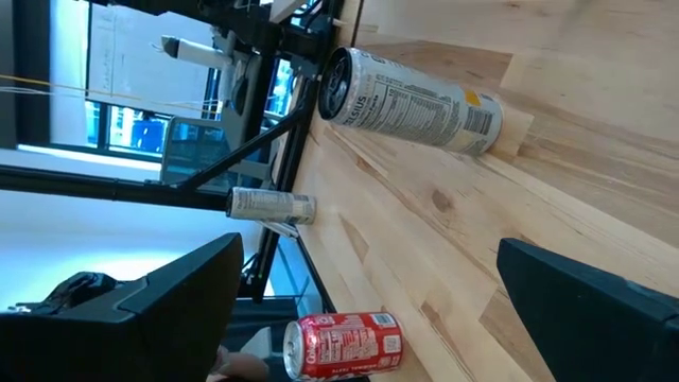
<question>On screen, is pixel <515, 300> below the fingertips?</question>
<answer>yes</answer>
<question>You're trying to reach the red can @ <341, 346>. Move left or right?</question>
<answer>left</answer>
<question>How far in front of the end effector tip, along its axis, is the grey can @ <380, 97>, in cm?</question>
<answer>16 centimetres</answer>
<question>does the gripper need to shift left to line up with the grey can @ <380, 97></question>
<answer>no</answer>
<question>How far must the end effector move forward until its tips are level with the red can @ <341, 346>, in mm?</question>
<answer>174 millimetres</answer>
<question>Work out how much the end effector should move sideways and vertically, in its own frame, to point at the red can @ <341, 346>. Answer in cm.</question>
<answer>1 centimetre left, 21 centimetres down</answer>
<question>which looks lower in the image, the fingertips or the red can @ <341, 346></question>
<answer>the red can @ <341, 346></answer>
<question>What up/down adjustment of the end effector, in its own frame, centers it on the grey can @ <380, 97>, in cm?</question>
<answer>3 centimetres up</answer>
